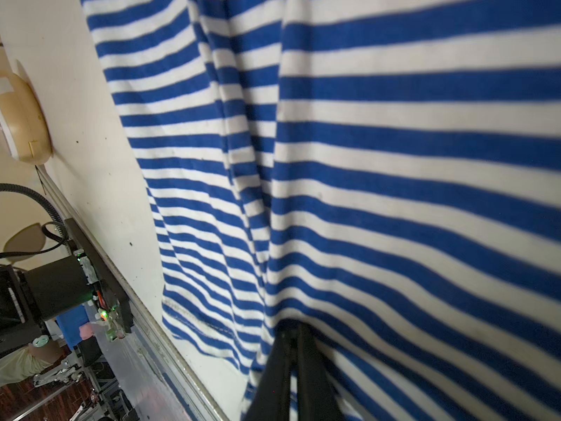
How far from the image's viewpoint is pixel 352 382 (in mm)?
84

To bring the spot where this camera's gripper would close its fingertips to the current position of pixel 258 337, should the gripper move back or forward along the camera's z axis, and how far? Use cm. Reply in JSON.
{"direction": "forward", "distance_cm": 2.5}

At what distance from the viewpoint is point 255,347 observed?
0.125 metres

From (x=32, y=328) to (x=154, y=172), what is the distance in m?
0.314

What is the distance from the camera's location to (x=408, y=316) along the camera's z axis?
64 mm

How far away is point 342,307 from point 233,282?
0.194ft

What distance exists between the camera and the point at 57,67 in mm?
211

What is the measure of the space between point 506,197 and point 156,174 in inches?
5.47

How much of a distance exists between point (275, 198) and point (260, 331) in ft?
0.245

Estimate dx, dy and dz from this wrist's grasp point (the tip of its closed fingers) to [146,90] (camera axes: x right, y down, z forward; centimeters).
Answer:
(-6.2, -9.7, 0.8)

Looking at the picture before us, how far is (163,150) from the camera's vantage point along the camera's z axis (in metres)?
0.114

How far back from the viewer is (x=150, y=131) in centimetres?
11.3

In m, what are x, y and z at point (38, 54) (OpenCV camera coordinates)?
(-0.239, -0.145, 0.244)

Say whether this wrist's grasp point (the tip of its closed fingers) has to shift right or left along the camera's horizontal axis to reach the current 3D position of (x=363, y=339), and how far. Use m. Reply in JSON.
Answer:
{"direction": "right", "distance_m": 0.023}

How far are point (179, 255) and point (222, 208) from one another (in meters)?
0.063

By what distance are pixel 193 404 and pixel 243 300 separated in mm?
193

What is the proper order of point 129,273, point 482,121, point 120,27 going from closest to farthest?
point 482,121 < point 120,27 < point 129,273

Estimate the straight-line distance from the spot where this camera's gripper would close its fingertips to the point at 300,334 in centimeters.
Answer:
1.2

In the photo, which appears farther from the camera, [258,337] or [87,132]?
[87,132]

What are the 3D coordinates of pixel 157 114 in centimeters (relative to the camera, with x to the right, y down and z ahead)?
(-5.3, -3.9, 10.5)

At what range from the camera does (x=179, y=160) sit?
0.110 metres

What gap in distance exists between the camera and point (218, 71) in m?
0.072

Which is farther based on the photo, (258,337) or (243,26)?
(258,337)

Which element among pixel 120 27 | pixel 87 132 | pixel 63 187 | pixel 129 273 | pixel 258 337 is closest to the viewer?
pixel 120 27

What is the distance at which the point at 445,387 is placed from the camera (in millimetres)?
64

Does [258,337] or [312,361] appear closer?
[312,361]

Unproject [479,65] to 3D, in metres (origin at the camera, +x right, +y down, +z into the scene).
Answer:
(0.035, -0.024, 0.039)
